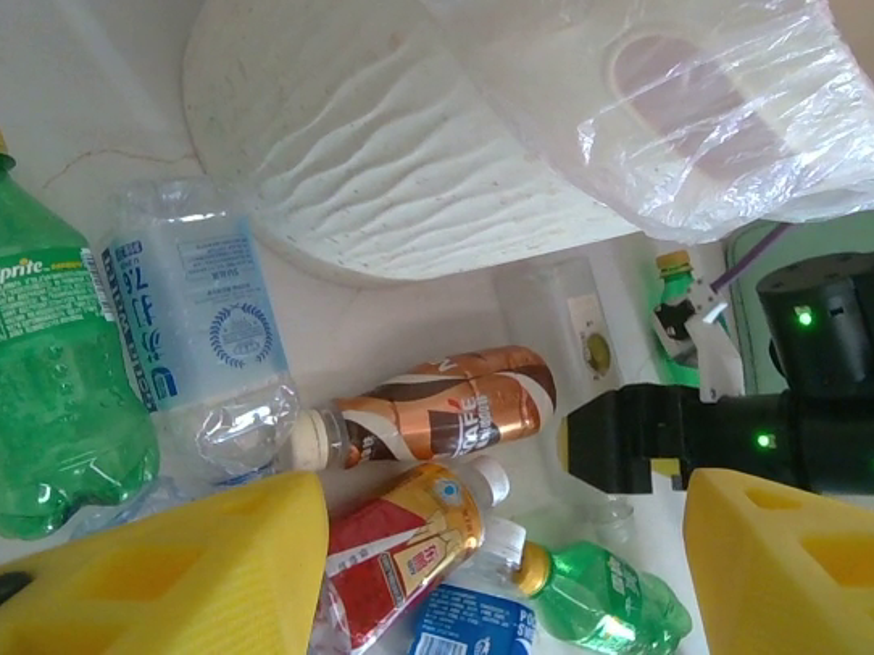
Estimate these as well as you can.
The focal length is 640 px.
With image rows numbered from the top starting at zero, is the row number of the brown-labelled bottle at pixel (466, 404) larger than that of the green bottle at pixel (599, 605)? no
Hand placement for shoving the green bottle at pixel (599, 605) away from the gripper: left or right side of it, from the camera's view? left
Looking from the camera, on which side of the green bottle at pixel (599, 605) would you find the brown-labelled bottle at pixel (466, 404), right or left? left
